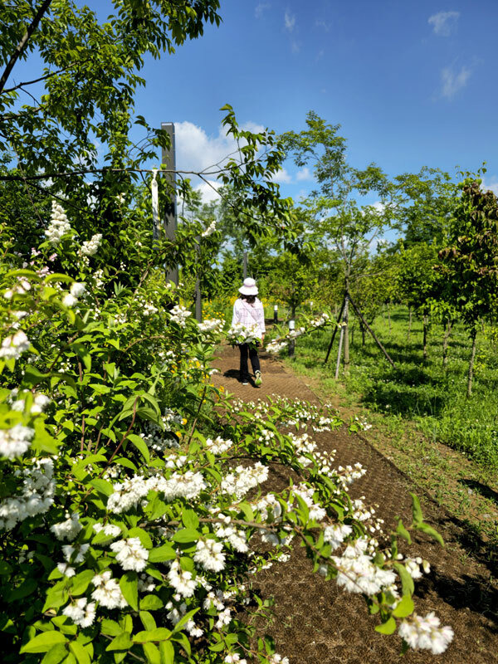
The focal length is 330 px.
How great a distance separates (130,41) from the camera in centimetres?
346

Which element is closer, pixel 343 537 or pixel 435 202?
pixel 343 537

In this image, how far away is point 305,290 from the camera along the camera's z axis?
11.5 m

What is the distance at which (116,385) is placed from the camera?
1388 millimetres

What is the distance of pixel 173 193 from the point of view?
3100 millimetres

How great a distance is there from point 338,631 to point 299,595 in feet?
1.17

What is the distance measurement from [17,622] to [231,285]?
764 inches

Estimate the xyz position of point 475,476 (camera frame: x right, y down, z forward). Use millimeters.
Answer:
(3106, 1989, 4480)

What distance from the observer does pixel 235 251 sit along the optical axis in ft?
138

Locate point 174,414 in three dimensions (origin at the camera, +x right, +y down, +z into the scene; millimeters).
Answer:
(-511, 568, 2246)

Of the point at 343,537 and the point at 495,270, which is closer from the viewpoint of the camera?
the point at 343,537

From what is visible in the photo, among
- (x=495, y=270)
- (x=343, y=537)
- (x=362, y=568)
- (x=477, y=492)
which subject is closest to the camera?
(x=362, y=568)

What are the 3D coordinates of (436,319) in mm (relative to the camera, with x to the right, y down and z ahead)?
(5449, -350, 9500)

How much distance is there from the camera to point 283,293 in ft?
42.9

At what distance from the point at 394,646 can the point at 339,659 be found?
428mm

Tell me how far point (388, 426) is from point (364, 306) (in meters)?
7.58

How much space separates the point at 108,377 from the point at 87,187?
2.47 metres

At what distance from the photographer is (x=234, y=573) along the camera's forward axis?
2035mm

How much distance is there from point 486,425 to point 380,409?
69.1 inches

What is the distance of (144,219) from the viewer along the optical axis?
9.20 ft

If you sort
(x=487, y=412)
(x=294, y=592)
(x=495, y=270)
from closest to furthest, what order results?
(x=294, y=592), (x=495, y=270), (x=487, y=412)

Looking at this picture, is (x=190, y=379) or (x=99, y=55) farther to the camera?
(x=99, y=55)

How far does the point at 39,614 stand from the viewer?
101 centimetres
